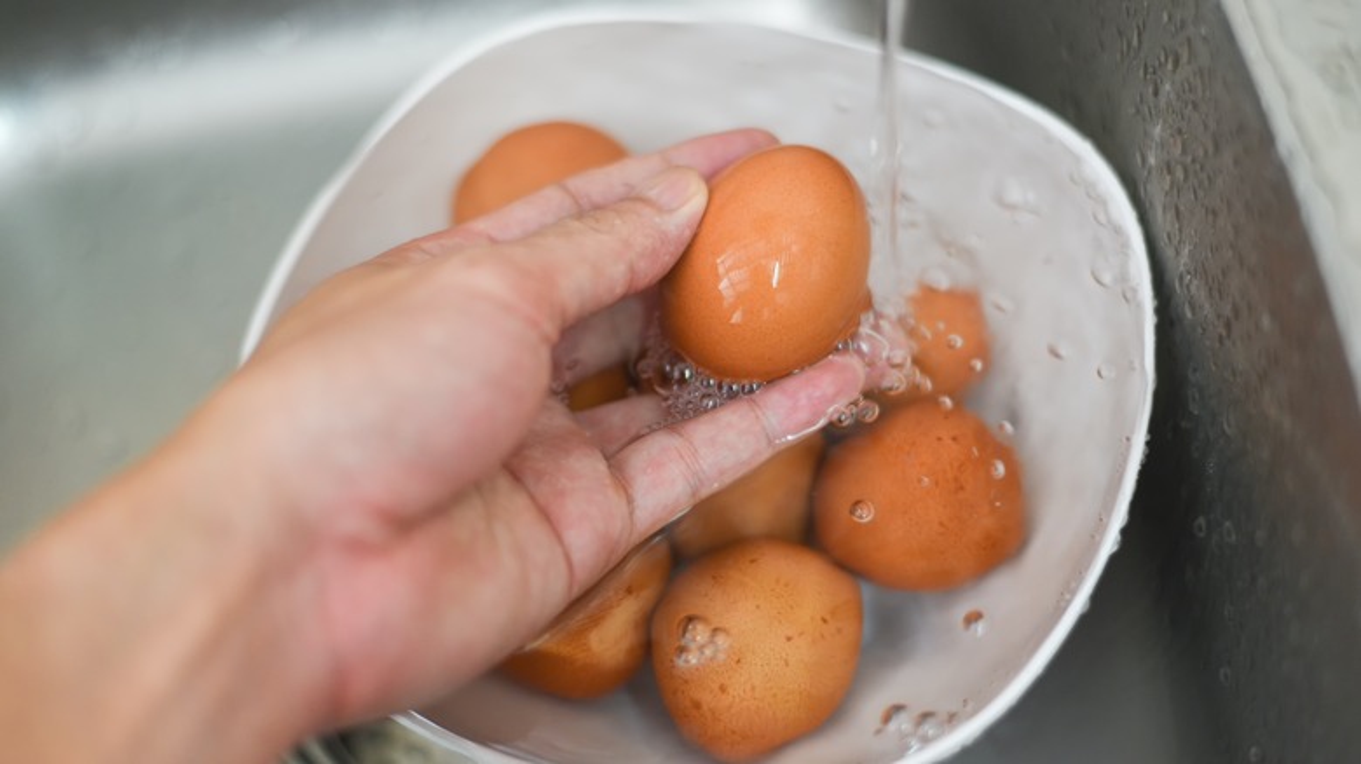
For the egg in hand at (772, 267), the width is four centimetres.
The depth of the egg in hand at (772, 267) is thirty-three centimetres.
